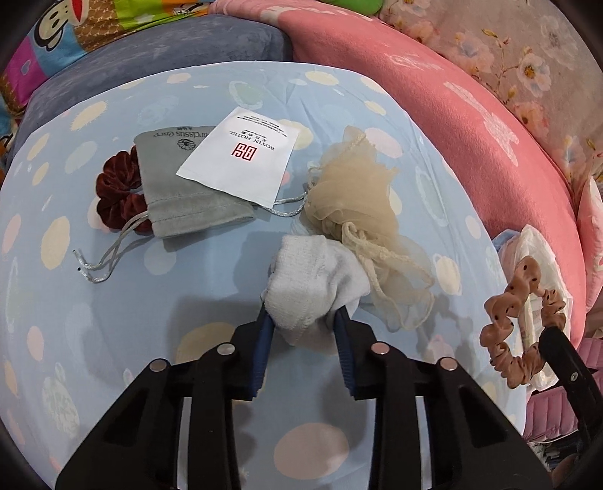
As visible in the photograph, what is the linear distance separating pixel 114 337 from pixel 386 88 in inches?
19.86

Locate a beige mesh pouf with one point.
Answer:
[358, 204]

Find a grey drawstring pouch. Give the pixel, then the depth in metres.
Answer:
(181,200), 0.125 metres

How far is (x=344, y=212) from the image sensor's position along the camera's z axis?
0.130m

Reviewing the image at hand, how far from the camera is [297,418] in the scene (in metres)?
0.111

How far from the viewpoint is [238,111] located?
18.9 centimetres

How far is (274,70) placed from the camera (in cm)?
25.7

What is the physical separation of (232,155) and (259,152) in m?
0.021

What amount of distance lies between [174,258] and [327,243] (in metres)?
0.097

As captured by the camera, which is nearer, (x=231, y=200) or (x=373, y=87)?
(x=231, y=200)

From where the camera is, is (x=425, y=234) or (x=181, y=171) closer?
(x=181, y=171)

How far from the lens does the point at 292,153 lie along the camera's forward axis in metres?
0.189

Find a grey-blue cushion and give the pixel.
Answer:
(151, 53)

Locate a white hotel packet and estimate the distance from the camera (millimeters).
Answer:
(241,158), 155 millimeters

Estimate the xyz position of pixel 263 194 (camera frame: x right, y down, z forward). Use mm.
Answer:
(-25, -33, 147)

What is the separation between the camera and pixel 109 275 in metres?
0.117

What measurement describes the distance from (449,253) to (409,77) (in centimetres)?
33.0

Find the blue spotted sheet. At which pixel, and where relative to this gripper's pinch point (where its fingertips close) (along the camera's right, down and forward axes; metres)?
(151, 309), offset (-0.093, 0.006, -0.013)

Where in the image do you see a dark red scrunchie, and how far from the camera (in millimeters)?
[117,192], 118 millimeters

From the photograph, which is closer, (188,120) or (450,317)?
(450,317)

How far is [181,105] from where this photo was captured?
192mm

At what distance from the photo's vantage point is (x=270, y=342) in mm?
97

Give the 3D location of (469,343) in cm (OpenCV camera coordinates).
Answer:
(14.9, 8.9, 15.3)
